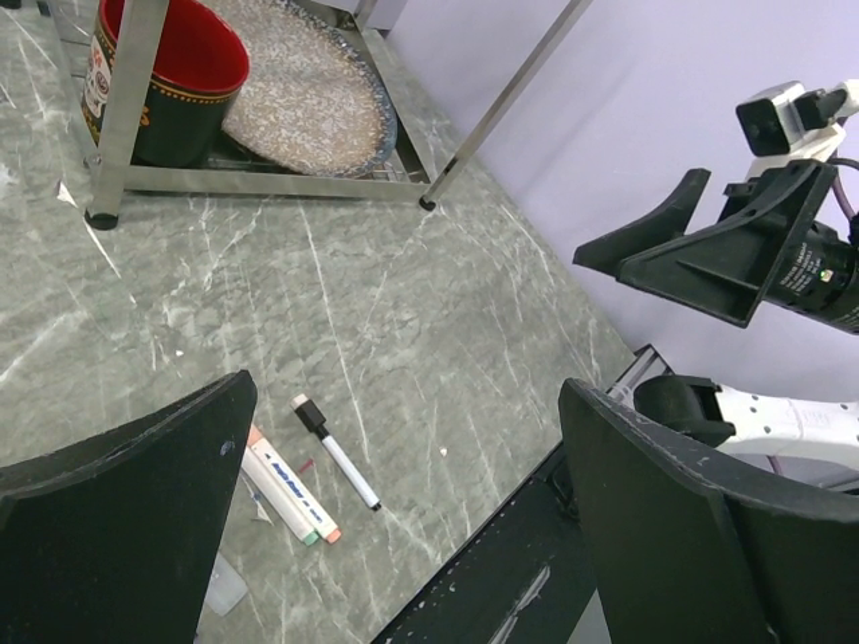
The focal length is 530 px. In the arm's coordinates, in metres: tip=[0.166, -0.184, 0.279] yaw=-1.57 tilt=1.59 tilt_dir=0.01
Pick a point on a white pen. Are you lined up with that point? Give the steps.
White pen: at (305, 408)
Going straight down, the gripper lands at: (181, 587)
Offset right in the image ≈ 0.053 m
Offset up in the image ≈ 0.140 m
Image right, in the arm's axes = (cos(yaw), sin(yaw)) = (cos(-1.57), sin(-1.57)) = (0.001, -1.000)
Image up, in the arm's axes = (-sin(yaw), cos(yaw)) = (1.000, 0.001)
Move = offset right × image right + offset up × image up = 0.053 × (0.001, -1.000) + 0.140 × (1.000, 0.001) = (0.140, -0.053) m
Goal = tip + move = (0.166, -0.184) + (0.140, -0.053) = (0.306, -0.237) m
Distance to move = √(0.140² + (-0.053)²) = 0.150 m
Lined up (within 0.02 m)? 0.150 ≥ 0.02, so no
